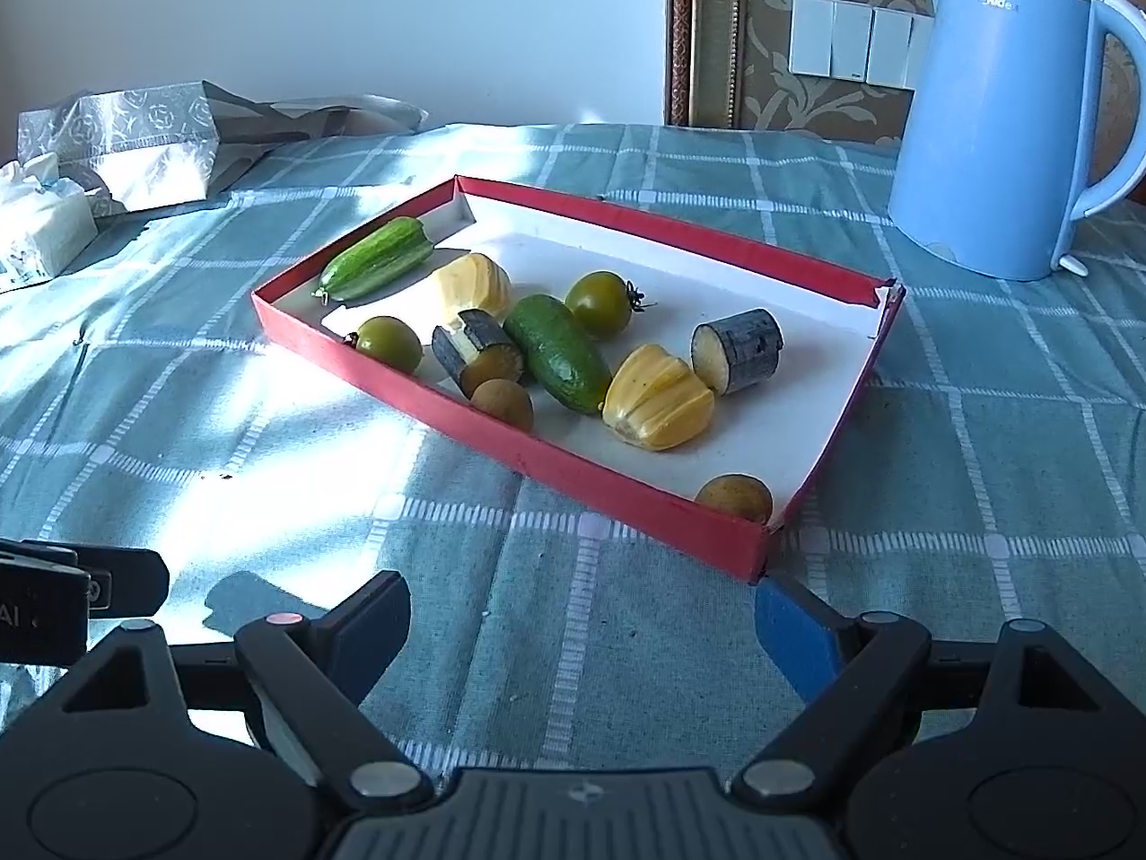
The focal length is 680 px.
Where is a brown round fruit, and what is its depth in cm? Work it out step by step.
Pixel: (502, 400)
Opposite edges: (479, 387), (533, 413)
Apparent size = √((533 − 479)² + (413 − 387)²) = 60 px
Physical size ≈ 2.7 cm
Depth = focal length × physical size ÷ apparent size = 680 × 2.7 ÷ 60 = 30.6 cm
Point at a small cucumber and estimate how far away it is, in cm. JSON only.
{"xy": [398, 246], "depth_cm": 39.7}
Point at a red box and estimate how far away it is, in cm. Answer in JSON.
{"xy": [671, 246], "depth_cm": 39.7}
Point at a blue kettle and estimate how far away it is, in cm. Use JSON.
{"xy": [991, 177], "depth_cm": 38.6}
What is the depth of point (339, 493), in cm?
28.8
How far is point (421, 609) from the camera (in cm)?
24.3
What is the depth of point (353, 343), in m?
0.319
